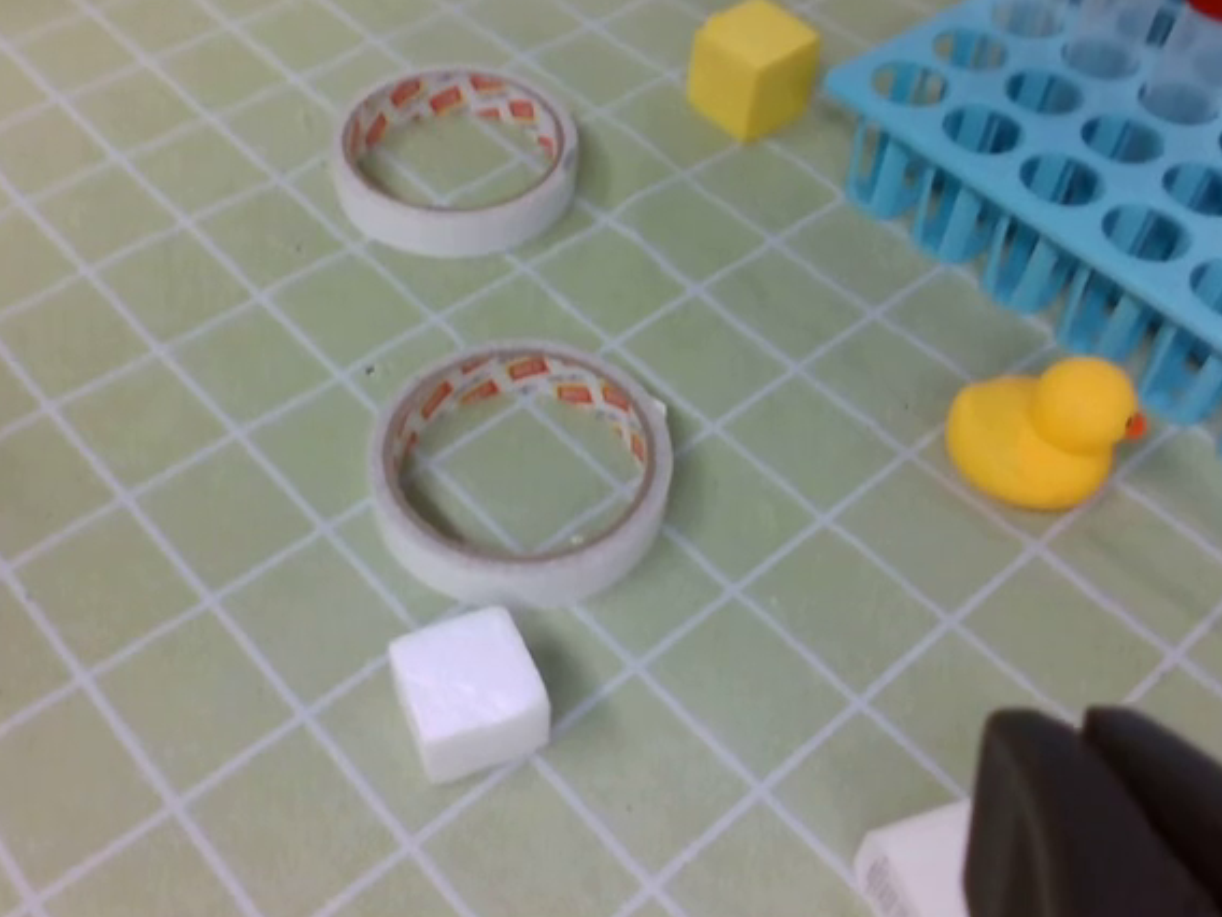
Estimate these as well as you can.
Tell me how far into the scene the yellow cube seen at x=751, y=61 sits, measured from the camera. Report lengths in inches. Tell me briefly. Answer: Approximately 20.6 in.
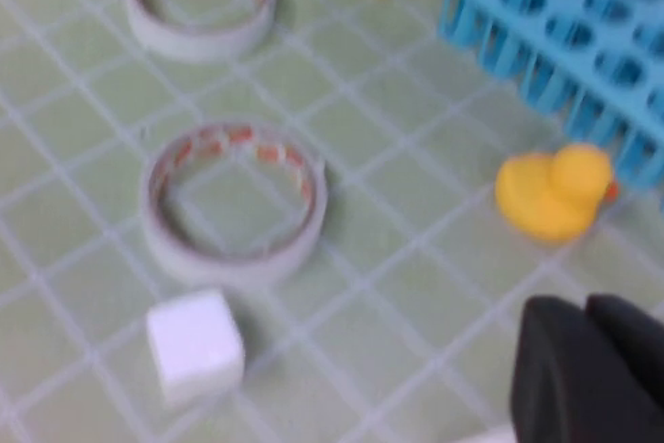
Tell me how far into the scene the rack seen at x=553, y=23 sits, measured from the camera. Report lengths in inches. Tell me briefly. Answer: Approximately 19.2 in.
